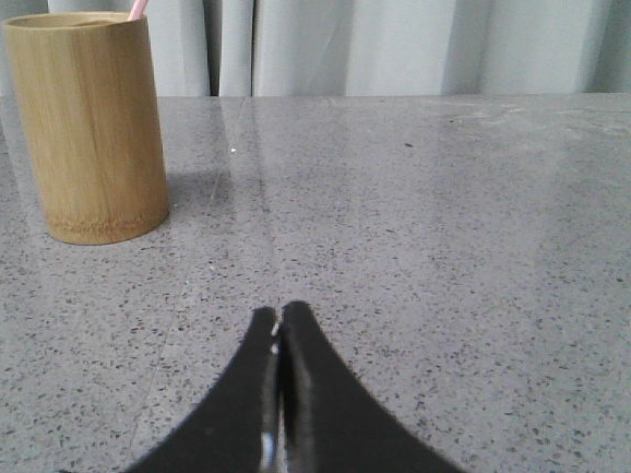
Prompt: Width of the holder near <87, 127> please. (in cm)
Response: 7.6 cm.

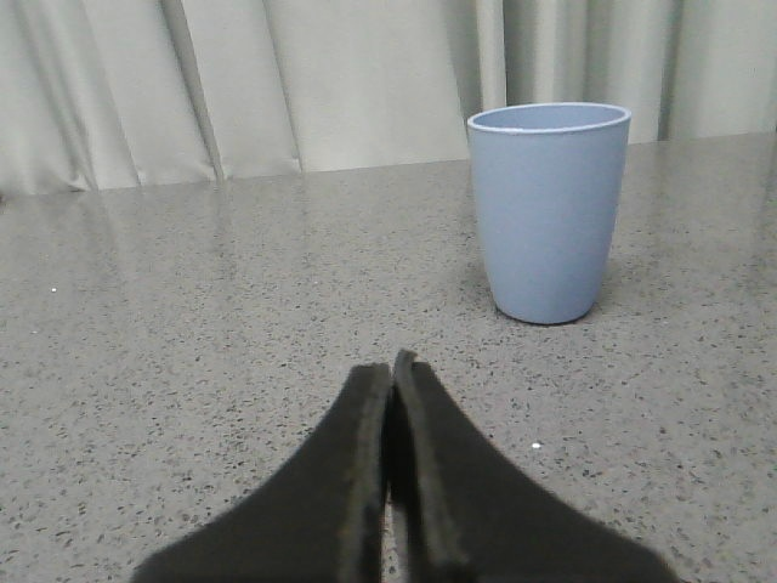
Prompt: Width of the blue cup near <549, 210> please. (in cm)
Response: 6.8 cm.

